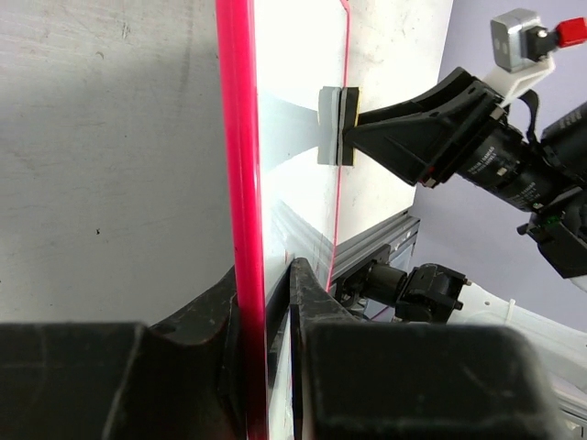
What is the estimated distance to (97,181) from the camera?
0.647 ft

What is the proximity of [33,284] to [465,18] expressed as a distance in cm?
80.4

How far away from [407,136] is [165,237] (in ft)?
0.747

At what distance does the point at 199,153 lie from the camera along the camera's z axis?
0.826ft

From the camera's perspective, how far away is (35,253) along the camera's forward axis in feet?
0.592

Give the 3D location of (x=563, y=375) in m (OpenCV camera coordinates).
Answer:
(0.351, 0.192, 0.451)

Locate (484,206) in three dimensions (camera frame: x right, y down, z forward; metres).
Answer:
(0.413, -0.035, 0.746)

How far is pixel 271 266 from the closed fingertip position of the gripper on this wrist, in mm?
36

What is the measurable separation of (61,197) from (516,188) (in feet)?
1.212

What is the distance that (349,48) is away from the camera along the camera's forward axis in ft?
1.257

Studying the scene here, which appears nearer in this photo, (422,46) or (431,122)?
(431,122)

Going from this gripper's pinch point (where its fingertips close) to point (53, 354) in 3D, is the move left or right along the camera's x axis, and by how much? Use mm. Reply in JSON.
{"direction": "left", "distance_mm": 16}

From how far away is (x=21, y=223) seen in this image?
172 millimetres

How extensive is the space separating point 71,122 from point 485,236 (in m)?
0.791

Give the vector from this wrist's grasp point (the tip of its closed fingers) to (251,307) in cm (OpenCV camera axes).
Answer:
(-0.3, 0.4, -6.0)

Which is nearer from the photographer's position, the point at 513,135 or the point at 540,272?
the point at 513,135

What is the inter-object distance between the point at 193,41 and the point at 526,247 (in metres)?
0.758

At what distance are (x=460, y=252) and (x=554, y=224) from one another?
491mm

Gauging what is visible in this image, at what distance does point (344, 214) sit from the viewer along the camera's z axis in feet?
1.590

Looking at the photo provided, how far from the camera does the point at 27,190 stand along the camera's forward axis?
0.559 feet

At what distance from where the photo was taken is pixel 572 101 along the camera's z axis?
62.5cm

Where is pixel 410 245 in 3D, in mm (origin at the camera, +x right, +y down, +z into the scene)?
(284, 50, 824)

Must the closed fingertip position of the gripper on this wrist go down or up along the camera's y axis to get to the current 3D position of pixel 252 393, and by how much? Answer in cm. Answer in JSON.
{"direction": "down", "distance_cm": 3.0}

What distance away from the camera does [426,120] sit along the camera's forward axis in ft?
1.026

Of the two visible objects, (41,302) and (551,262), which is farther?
(551,262)

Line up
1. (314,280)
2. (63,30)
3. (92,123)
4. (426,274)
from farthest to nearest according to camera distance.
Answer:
(426,274), (92,123), (63,30), (314,280)

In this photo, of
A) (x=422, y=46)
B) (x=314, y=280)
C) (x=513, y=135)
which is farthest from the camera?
(x=422, y=46)
